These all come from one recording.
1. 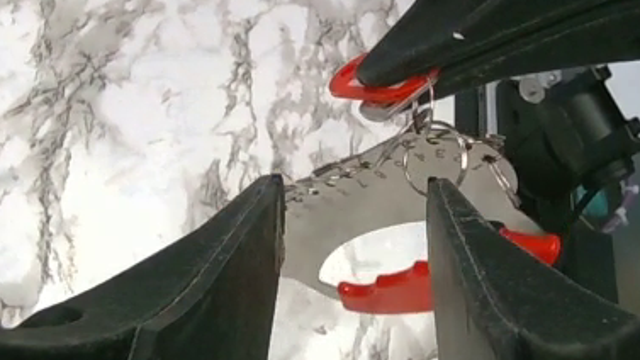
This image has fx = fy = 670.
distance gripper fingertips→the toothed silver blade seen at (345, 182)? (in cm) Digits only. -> 4
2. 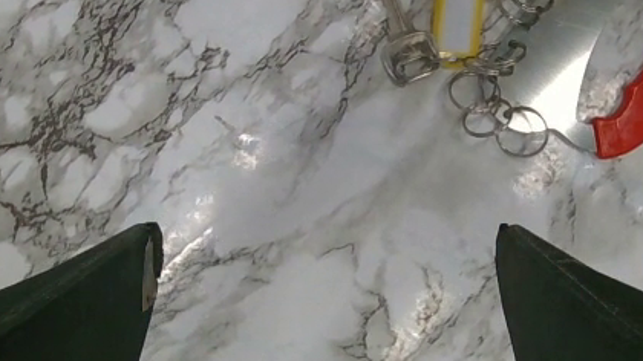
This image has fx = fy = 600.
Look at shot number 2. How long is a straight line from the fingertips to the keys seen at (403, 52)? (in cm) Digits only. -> 15
